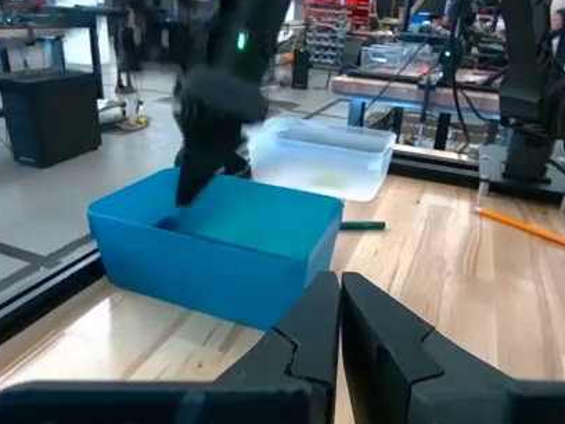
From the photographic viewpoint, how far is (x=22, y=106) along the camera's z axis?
115.86 inches

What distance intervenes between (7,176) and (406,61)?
2535mm

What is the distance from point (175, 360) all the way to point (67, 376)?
0.066 m

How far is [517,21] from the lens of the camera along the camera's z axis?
1.730 ft

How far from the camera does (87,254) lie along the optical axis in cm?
39.0

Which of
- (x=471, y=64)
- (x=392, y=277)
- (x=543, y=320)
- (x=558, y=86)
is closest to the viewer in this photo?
(x=543, y=320)

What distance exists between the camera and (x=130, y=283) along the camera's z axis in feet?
1.215

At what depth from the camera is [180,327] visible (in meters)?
0.335

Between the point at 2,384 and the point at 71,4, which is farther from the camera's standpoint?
the point at 71,4

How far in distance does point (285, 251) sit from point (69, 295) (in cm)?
19.0

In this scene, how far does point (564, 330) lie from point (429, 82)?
1393 mm

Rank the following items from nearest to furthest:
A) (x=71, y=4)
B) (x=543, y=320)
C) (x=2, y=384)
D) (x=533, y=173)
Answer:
(x=2, y=384) < (x=543, y=320) < (x=533, y=173) < (x=71, y=4)

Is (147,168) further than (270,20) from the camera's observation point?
Yes

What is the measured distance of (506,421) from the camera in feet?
0.119

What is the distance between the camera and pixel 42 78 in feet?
9.883

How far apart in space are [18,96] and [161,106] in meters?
1.914

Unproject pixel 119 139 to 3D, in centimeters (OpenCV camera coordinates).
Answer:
(-133.3, -59.8, 376.0)

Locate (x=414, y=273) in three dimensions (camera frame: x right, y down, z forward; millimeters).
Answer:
(125, 58, 418)

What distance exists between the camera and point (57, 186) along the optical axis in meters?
2.823

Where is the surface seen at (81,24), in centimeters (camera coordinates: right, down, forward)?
(-165.7, -154.8, 377.9)

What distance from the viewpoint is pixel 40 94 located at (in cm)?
293.1

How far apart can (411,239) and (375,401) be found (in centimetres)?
42.9

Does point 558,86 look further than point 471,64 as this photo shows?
No
